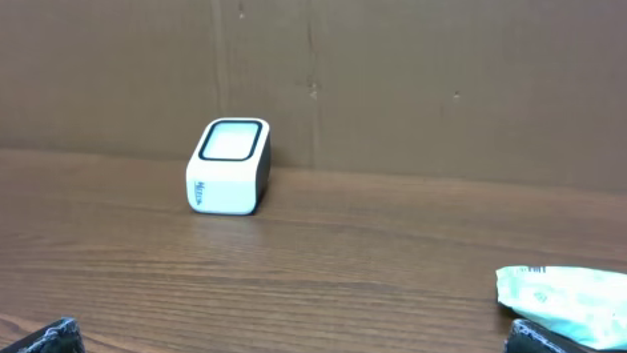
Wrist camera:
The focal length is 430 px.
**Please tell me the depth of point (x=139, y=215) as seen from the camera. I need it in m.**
About 0.544m from the camera.

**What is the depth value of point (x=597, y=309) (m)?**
About 0.336m.

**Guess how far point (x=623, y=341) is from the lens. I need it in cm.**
Depth: 31.9cm.

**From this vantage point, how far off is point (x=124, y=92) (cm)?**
71.1cm.

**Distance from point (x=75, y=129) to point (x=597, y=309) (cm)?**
It comes to 80.6cm.

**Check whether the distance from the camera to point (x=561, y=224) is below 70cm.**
Yes

